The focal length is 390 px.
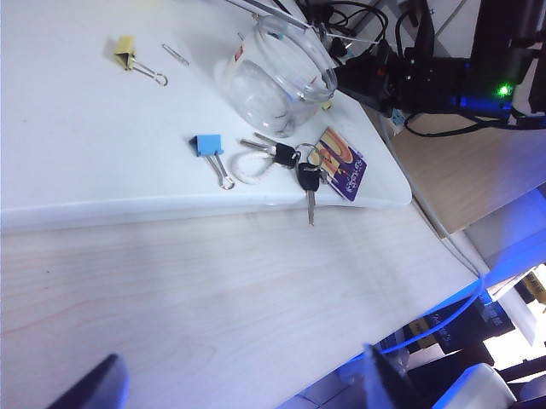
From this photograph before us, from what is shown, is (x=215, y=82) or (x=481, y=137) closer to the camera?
(x=215, y=82)

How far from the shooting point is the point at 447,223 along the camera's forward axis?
667 mm

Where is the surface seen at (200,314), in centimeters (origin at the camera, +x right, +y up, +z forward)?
(-6.1, -8.5, 30.0)

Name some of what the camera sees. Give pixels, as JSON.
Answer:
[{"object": "round transparent plastic box", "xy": [277, 82]}]

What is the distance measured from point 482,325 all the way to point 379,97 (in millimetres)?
1177

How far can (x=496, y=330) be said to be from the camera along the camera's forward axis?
1283 millimetres

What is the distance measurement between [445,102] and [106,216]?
1.118ft

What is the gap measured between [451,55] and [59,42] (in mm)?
727

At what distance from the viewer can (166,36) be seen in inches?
14.57

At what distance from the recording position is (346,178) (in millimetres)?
435

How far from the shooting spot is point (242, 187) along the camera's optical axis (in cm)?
32.1

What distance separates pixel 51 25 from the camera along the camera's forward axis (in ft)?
0.93

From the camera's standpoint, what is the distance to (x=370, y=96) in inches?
16.89

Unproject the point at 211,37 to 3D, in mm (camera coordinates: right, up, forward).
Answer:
(-75, 184, 425)

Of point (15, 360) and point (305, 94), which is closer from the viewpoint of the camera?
point (15, 360)

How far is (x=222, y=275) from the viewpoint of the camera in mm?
334

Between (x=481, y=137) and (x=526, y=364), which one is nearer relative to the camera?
(x=481, y=137)

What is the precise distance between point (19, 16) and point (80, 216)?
0.512ft
